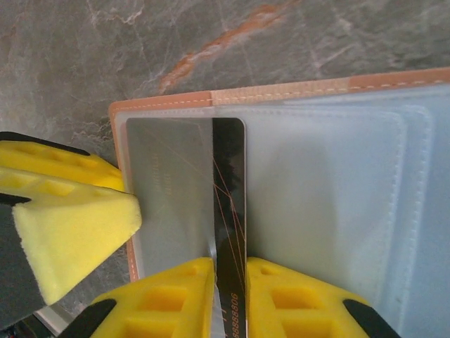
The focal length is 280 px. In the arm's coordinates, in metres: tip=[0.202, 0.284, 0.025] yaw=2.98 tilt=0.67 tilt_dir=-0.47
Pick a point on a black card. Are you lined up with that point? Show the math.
Black card: pixel (229, 204)
Spot straight below the gripper: (232, 267)
Gap right in the picture ≈ -0.002 m
Gap up in the picture ≈ 0.022 m
Picture right, in the arm's axes = (cos(yaw), sin(yaw)) = (cos(2.98), sin(2.98)) = (-0.987, 0.161)
Picture up, in the arm's axes = (-sin(yaw), cos(yaw)) = (-0.161, -0.987)
Move = gap right * picture right + gap up * picture up = -0.002 * (-0.987, 0.161) + 0.022 * (-0.161, -0.987) = (-0.002, -0.022) m
Target = tip + move = (0.202, 0.284) + (-0.002, -0.022) = (0.200, 0.262) m
Length of the move = sqrt((-0.002)^2 + (-0.022)^2) = 0.022 m
Lined up (within 0.02 m)? 0.022 >= 0.02, so no
